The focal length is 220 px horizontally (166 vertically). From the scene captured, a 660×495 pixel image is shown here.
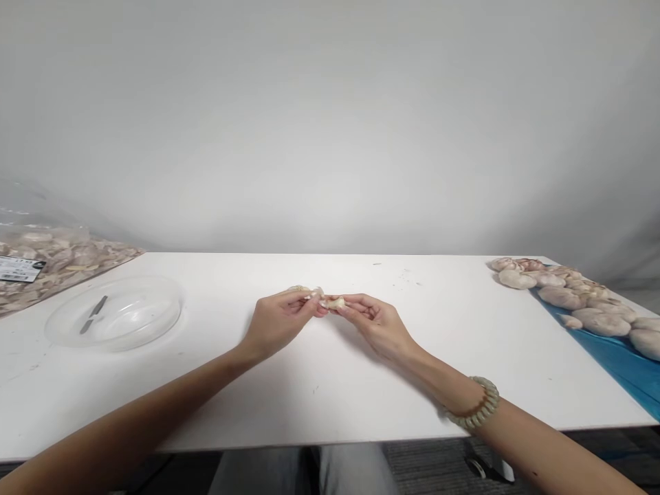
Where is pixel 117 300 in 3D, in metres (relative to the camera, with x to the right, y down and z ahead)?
(-0.362, 0.120, 0.344)

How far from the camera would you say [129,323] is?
12.23 inches

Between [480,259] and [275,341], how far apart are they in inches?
22.01

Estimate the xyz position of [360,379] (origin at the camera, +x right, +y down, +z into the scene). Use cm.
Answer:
(3.6, 21.5, 26.8)

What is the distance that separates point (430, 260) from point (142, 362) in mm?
586

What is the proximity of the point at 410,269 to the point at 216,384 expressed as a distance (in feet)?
1.442

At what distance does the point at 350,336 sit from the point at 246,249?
0.388 meters

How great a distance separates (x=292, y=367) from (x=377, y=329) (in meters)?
0.127

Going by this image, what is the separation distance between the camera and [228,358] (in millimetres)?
223

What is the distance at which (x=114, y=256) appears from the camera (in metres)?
0.407

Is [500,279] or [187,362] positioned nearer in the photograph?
[187,362]

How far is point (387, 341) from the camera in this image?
0.250 meters

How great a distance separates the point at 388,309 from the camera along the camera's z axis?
28.3 cm

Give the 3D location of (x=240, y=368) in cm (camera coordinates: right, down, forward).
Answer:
(-9.8, 17.6, 22.9)

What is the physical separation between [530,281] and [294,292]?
1.579ft

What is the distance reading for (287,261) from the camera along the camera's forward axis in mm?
483

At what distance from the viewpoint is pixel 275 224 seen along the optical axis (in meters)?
0.615

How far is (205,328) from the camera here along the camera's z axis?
31.2 centimetres

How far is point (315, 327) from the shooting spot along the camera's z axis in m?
0.336
